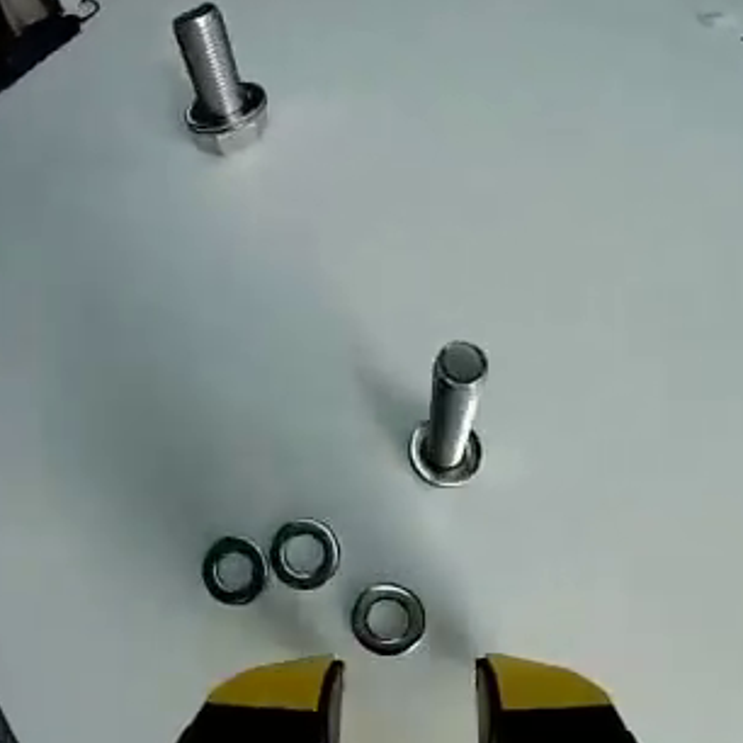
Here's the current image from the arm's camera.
**What gripper opening do I need for the washer @ (316, 530), in centimeters?**
About 1.9 cm

**Give the depth of the washer @ (316, 530) relative to the camera. (in centimeters)**
About 13.6 cm

